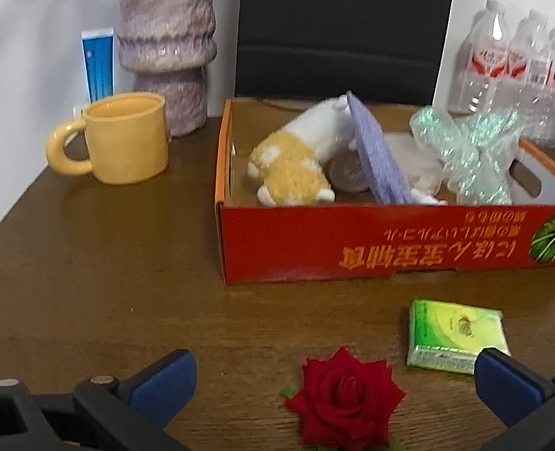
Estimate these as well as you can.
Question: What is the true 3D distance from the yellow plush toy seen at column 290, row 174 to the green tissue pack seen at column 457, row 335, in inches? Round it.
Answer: I get 7 in.

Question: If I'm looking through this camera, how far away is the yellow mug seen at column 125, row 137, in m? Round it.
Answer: The camera is 0.43 m from the yellow mug seen at column 125, row 137.

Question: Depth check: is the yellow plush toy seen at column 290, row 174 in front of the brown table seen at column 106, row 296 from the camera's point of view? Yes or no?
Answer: no

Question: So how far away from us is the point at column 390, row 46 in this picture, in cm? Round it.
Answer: That's 49 cm.

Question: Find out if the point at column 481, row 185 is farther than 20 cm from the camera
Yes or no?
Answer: yes

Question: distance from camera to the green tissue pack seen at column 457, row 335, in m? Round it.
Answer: 0.26 m, roughly.

